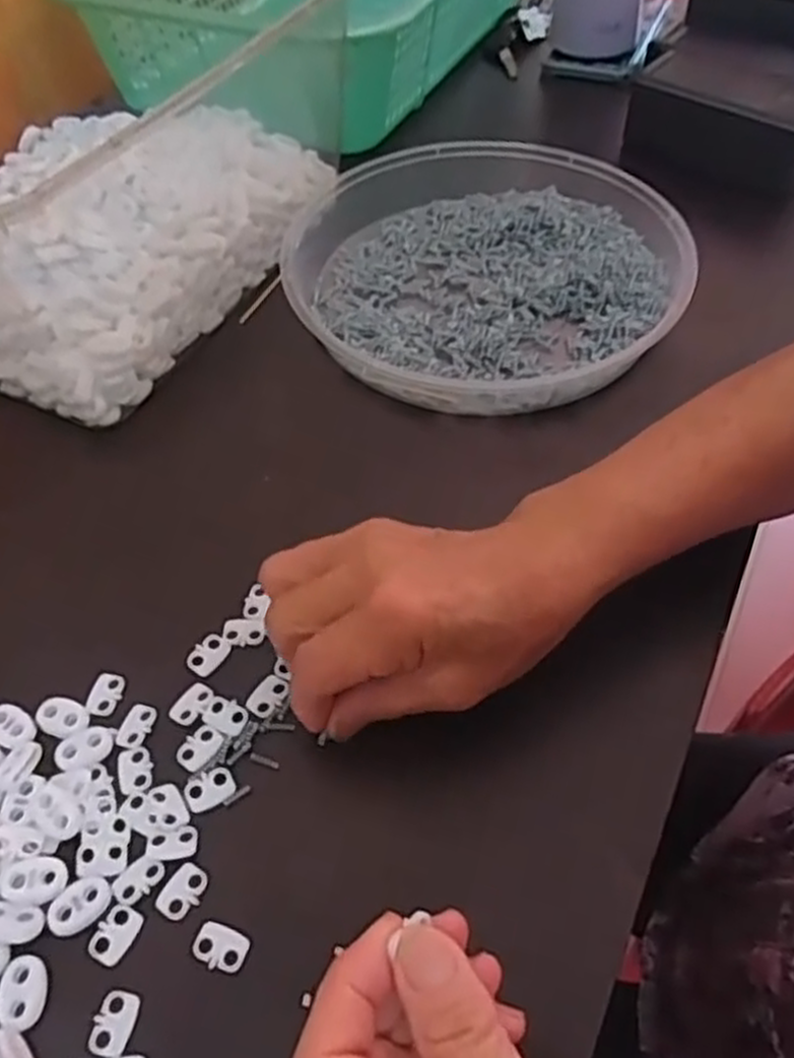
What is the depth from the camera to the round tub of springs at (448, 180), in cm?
48.8
